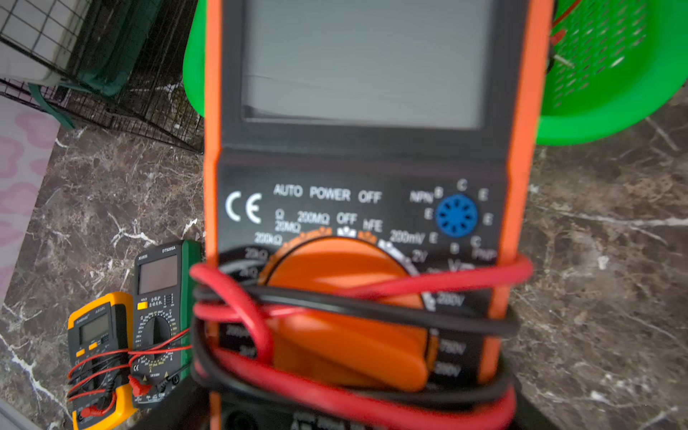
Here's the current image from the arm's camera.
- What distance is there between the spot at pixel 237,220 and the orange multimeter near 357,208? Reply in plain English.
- The spot at pixel 237,220 and the orange multimeter near 357,208 sit about 30 mm from each other.
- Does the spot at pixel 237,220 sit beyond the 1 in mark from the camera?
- yes
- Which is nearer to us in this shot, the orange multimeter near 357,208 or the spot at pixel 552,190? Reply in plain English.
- Of the two, the orange multimeter near 357,208 and the spot at pixel 552,190, the one nearest the camera is the orange multimeter near 357,208.
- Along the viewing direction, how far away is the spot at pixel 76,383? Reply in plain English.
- The range from the camera to the spot at pixel 76,383 is 281 mm.
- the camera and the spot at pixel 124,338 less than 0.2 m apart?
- no
